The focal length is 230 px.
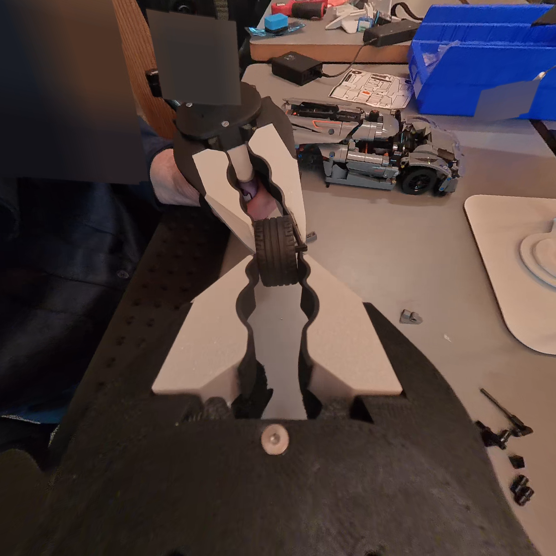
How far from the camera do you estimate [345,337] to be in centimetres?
7.8

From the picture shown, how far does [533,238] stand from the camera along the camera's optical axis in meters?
0.293

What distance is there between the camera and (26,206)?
22.1cm

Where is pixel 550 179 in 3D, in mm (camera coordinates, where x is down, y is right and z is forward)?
(-149, 415, 355)

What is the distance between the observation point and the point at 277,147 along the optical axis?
176mm

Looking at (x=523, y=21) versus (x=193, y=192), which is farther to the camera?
(x=523, y=21)

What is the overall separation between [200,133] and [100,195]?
0.181 metres

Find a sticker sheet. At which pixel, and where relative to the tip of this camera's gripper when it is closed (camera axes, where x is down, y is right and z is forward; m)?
[369, 88], offset (-0.402, 0.202, 0.361)

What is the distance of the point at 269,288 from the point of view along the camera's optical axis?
282 mm

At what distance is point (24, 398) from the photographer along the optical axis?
22.0 centimetres

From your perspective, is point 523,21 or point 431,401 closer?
point 431,401

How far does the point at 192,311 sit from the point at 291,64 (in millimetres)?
666

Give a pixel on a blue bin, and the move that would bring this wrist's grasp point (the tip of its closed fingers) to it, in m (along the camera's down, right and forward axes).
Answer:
[481, 60], offset (-0.331, 0.323, 0.218)

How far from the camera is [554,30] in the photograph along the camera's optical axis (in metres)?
0.458

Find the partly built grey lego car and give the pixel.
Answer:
(376, 150)

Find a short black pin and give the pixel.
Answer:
[301, 248]

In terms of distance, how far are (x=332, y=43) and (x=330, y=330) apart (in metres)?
0.760

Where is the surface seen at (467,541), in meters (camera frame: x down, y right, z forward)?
(0.043, 0.031, 0.038)

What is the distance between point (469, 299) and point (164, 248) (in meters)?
0.366

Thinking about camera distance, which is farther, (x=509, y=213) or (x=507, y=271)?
(x=509, y=213)

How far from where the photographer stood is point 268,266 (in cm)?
13.4
